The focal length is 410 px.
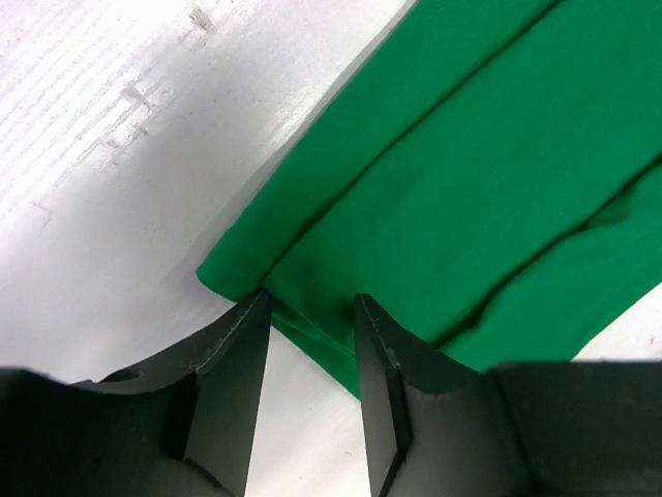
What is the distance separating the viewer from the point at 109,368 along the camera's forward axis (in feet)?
0.504

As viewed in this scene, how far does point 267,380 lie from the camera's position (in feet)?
0.583

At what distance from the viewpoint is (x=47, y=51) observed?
0.361 ft

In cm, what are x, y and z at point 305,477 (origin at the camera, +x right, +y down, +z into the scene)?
(-1.1, 11.7, 21.2)

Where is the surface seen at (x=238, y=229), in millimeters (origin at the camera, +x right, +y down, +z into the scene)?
(-31, -9, 141)

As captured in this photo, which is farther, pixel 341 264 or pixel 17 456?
pixel 341 264

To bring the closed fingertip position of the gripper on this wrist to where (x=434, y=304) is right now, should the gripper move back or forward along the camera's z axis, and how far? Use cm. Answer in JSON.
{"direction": "forward", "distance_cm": 3.4}

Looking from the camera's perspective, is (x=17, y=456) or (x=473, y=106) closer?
(x=17, y=456)

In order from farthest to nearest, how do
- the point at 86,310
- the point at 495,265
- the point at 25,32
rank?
the point at 495,265, the point at 86,310, the point at 25,32

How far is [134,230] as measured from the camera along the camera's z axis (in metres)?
0.136

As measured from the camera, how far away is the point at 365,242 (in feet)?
0.521

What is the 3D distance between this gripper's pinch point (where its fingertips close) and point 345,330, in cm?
2.8

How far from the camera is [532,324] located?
20.7 cm

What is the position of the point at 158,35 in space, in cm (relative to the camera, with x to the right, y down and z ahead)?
(-4.9, -6.4, 11.6)

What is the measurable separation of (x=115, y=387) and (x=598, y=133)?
0.201m

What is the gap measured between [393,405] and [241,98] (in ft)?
0.347

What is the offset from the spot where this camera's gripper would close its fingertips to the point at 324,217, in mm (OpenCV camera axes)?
(5, -31, 1)

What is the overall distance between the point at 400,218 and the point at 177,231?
84mm

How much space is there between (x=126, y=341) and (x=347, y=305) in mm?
86

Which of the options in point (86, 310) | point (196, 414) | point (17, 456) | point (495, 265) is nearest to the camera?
point (17, 456)

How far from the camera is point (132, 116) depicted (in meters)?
0.122

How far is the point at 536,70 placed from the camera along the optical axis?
0.499 feet

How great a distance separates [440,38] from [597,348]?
0.684 feet

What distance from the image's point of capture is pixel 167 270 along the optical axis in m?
0.145

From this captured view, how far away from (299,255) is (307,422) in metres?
0.092

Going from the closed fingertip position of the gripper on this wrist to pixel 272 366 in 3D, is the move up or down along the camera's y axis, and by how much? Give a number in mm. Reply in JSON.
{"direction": "down", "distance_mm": 31}

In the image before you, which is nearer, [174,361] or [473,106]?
[174,361]
